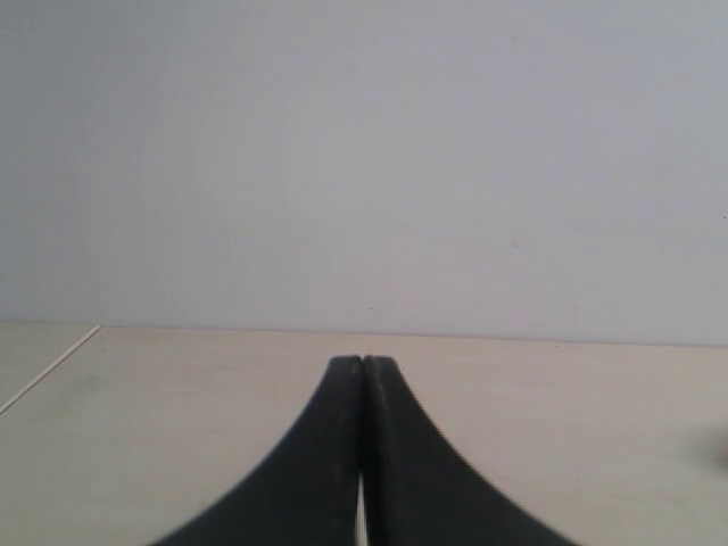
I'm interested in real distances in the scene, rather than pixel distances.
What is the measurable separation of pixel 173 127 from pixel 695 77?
1.795 feet

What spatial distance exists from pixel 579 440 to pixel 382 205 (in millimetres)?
311

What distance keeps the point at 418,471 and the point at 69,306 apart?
0.755m

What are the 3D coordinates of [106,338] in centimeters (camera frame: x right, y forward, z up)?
(-31.4, 69.5, -11.2)

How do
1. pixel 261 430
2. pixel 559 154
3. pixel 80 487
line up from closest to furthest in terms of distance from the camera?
pixel 80 487 → pixel 261 430 → pixel 559 154

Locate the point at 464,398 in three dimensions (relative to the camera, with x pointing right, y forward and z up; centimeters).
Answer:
(10.4, 56.6, -15.2)

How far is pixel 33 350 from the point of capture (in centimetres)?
66.1

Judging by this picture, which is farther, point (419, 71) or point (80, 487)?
point (419, 71)

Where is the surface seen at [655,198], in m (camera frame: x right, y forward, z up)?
(0.319, 0.614, 0.054)

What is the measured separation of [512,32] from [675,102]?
0.182 meters

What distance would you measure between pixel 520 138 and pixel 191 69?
1.175 feet

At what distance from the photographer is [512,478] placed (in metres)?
0.455

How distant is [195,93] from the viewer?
24.01 inches

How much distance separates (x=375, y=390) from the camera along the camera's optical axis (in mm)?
99

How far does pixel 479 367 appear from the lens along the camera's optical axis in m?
0.626

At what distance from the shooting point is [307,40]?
1.901 feet

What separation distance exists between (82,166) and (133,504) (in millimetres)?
393

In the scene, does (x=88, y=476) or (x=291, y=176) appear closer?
(x=88, y=476)

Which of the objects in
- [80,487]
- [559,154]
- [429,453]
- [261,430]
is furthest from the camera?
[559,154]

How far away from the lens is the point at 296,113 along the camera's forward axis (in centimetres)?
60.9

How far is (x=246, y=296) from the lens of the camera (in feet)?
2.293

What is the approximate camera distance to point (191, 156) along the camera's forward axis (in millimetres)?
637

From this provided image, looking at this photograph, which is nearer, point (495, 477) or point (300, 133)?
point (495, 477)
